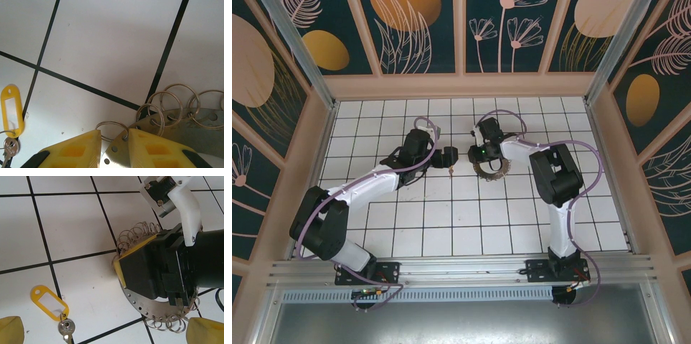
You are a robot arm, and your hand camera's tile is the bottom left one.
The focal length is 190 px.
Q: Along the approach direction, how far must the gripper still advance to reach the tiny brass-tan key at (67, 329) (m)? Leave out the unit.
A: 0.088
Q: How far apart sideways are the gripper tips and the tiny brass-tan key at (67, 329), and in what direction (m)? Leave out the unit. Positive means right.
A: -0.041
